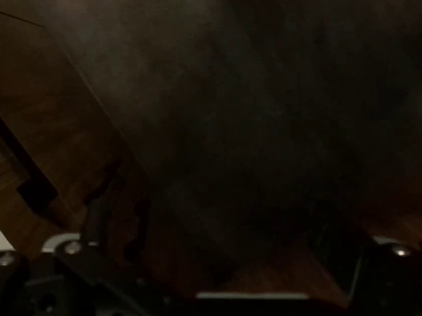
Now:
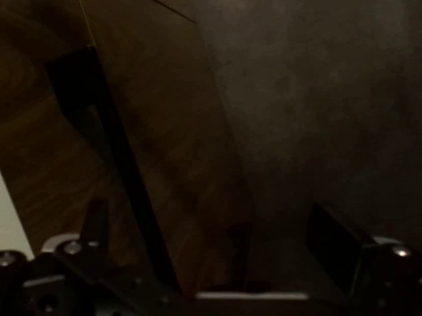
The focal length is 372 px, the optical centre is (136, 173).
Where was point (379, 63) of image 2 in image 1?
[192, 26]
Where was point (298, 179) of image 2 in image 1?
[168, 130]
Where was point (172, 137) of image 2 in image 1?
[28, 98]
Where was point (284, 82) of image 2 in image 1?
[131, 57]
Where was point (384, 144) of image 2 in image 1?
[217, 84]
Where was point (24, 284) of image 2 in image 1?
on the gripper
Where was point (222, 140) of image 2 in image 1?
[89, 109]
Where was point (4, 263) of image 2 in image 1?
on the gripper
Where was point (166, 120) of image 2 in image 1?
[20, 87]
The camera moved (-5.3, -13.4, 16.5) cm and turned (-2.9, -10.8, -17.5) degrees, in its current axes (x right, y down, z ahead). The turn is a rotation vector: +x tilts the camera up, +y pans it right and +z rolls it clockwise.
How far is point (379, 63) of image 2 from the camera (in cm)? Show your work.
In image 1: (192, 26)
Lens distortion: small
Without the rotation = (192, 26) rotated by (2.9, 10.8, 17.5) degrees = (317, 31)
Parallax in x = 317 − 379 = -62 px
Pixels from centre = 317 − 136 = 181 px
Depth = (focal length × move right − pixels from centre × move ahead) ÷ parallax = (372 × (-5.3) − 181 × 16.5) ÷ (-62) = (-1971.6 − 2986.5) ÷ (-62) = -4958.1 ÷ (-62) = 80.0 cm
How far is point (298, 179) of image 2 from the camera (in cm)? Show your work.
In image 1: (168, 130)
Lens distortion: small
Without the rotation = (168, 130) rotated by (2.9, 10.8, 17.5) degrees = (255, 132)
Parallax in y = 132 − 179 = -47 px
Pixels from centre = 132 − 173 = -41 px
Depth = (focal length × move down − pixels from centre × move ahead) ÷ parallax = (372 × (-13.4) − (-41) × 16.5) ÷ (-47) = (-4984.8 − (-676.5)) ÷ (-47) = -4308.3 ÷ (-47) = 91.7 cm
